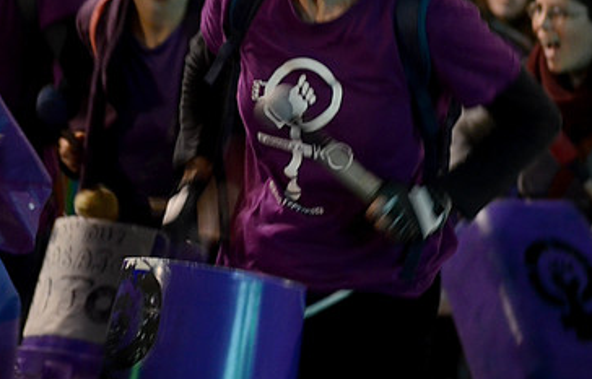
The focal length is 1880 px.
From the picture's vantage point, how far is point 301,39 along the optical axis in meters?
3.42

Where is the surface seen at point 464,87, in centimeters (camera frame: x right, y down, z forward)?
(30, -18, 338)

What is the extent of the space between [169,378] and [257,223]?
1.59 feet

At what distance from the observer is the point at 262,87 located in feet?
11.3

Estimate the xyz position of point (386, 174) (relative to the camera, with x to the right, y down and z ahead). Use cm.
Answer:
(16, -3, 340)

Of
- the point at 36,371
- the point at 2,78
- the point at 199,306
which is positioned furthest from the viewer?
the point at 2,78

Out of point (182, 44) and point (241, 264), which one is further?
point (182, 44)

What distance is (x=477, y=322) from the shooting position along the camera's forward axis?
14.7ft

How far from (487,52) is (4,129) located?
0.90m

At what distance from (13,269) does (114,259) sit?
60 centimetres

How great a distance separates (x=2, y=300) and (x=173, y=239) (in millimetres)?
352

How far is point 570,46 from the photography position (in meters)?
4.99

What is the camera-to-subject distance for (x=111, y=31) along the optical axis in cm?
487

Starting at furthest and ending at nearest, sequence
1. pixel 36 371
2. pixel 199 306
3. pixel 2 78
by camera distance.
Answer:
pixel 2 78 → pixel 36 371 → pixel 199 306

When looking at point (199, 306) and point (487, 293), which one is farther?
point (487, 293)

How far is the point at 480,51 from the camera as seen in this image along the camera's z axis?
11.1 ft

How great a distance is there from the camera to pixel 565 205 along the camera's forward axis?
180 inches

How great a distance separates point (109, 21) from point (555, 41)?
3.86ft

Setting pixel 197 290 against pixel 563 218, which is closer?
pixel 197 290

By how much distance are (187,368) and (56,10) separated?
2.18m

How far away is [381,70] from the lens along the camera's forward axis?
3358 mm

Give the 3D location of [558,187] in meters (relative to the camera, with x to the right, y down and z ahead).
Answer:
(0.68, 0.00, 4.90)

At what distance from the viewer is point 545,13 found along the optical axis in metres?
5.01
